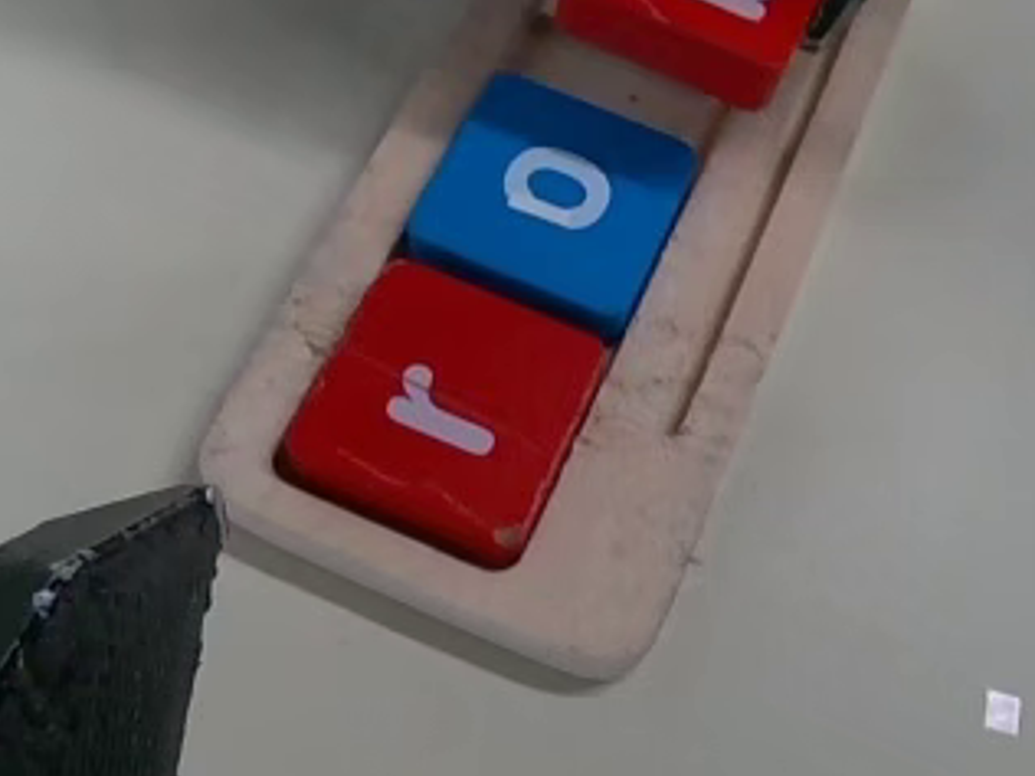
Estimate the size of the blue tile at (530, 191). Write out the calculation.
True size: about 3.1 cm
Edges: (447, 156), (664, 248)
Apparent size = sqrt((664 - 447)^2 + (248 - 156)^2) = 236 px
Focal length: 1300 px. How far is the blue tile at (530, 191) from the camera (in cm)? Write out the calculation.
Distance from the camera = focal length * true size / apparent size = 1300 * 3.1 / 236 = 17.1 cm
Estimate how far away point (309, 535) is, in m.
0.151
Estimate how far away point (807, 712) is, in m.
0.151
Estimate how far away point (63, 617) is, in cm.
7.4
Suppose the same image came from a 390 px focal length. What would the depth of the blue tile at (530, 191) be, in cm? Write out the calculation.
Distance from the camera = focal length * true size / apparent size = 390 * 3.1 / 236 = 5.1 cm
